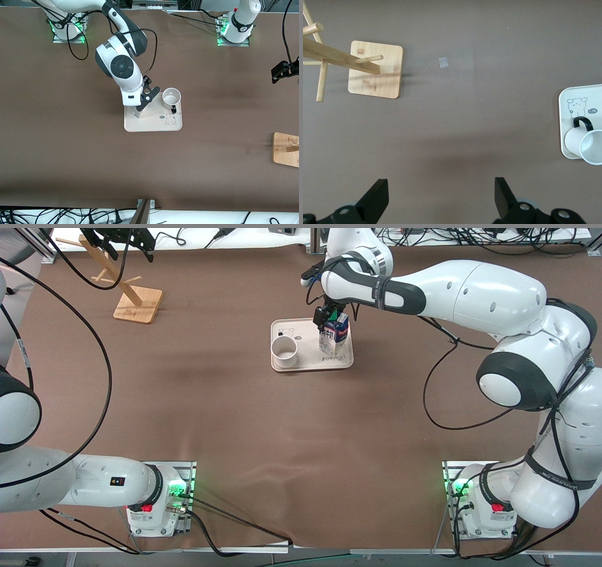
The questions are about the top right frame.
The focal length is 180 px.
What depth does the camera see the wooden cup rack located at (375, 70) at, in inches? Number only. 20.9
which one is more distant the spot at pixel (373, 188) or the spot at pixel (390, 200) spot at pixel (390, 200)
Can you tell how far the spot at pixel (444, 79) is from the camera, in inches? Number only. 21.7
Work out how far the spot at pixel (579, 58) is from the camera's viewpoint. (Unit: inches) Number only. 20.9
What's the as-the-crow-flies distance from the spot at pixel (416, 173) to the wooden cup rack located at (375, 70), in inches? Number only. 13.5
